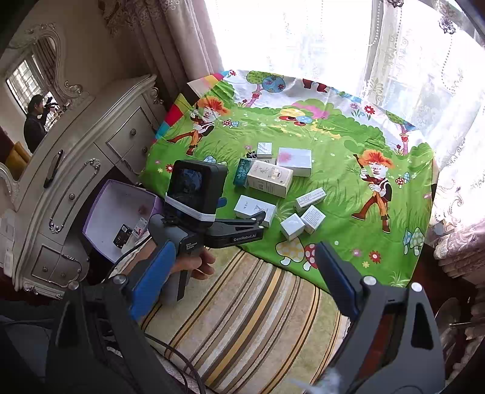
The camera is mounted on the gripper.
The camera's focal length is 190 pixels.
the slim box located at column 265, row 177 grip opening: 3 inches.
the slim box located at column 265, row 177 longest visible dimension: 4 inches.
dist the slim box located at column 265, row 177 to the plain white box located at column 292, row 226: 5 inches.
depth to the plain white box located at column 292, row 226: 14 inches.
